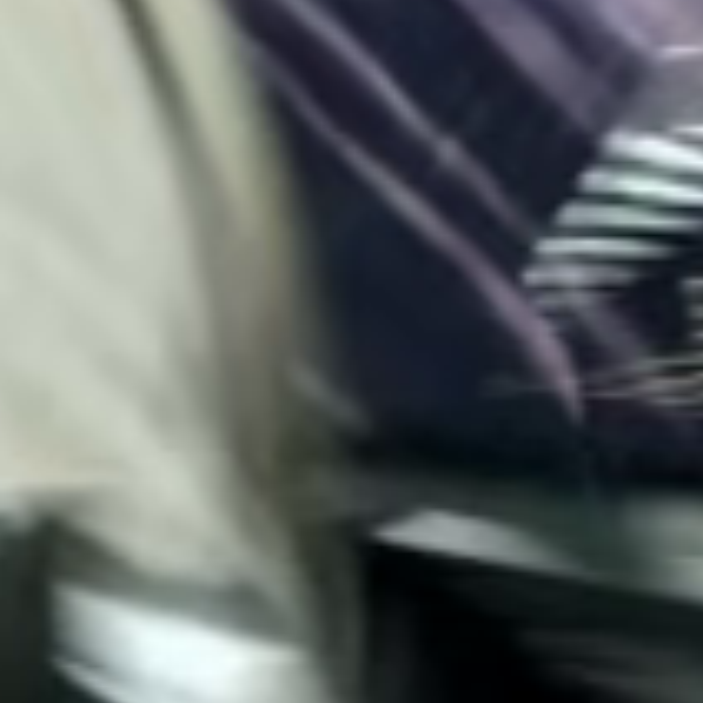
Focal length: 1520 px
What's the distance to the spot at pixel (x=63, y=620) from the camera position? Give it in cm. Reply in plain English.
The spot at pixel (x=63, y=620) has a depth from the camera of 15 centimeters.
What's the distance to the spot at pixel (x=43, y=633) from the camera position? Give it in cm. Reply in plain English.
The spot at pixel (x=43, y=633) has a depth from the camera of 14 centimeters.
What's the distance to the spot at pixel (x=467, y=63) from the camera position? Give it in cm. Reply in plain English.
The spot at pixel (x=467, y=63) has a depth from the camera of 12 centimeters.
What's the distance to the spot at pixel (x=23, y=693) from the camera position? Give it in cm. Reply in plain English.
The spot at pixel (x=23, y=693) has a depth from the camera of 13 centimeters.
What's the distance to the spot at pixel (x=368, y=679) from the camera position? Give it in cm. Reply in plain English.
The spot at pixel (x=368, y=679) has a depth from the camera of 15 centimeters.
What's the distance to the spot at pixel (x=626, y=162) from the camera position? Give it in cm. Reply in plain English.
The spot at pixel (x=626, y=162) has a depth from the camera of 12 centimeters.
